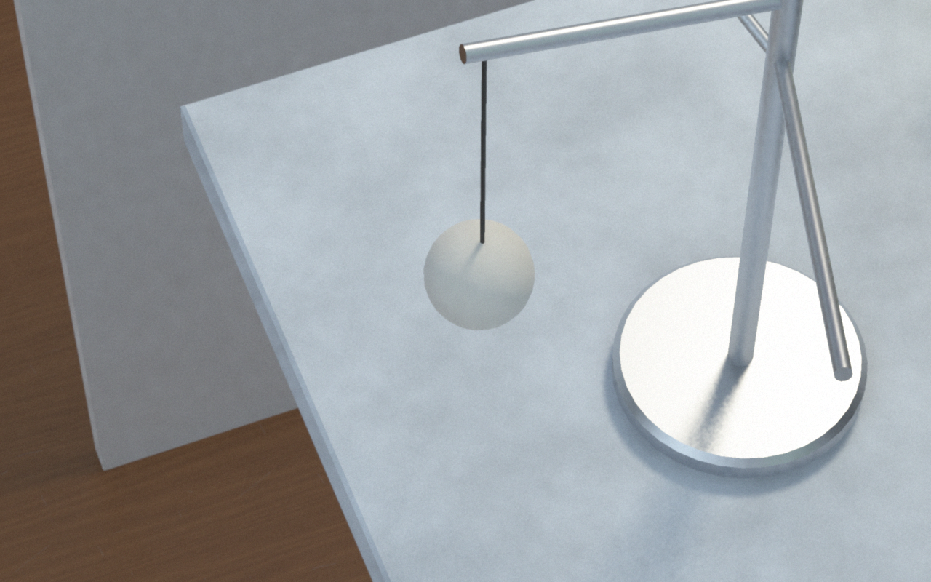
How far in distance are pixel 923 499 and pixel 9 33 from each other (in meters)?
1.37

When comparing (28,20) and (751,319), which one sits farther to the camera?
(28,20)

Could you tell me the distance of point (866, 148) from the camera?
1.39 meters

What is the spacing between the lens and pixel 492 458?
1.29 metres

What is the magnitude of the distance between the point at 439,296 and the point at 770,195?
0.14 meters

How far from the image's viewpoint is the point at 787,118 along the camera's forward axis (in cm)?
111.1

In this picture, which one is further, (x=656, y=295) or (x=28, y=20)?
(x=28, y=20)

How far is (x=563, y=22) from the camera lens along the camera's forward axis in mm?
1430

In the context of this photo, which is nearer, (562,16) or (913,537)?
(913,537)

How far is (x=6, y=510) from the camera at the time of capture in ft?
7.35

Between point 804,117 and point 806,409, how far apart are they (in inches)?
6.58

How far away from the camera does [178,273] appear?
6.900 ft

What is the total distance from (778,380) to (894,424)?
0.175 ft

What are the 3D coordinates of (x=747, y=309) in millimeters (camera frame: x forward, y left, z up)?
(1269, -116, -8)

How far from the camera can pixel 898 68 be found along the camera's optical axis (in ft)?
4.64

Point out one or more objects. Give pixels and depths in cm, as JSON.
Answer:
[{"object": "ball", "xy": [478, 275], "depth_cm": 116.5}]

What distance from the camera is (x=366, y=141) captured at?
1389 millimetres

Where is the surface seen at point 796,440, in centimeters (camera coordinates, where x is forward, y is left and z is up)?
(128.2, -13.7, -6.2)
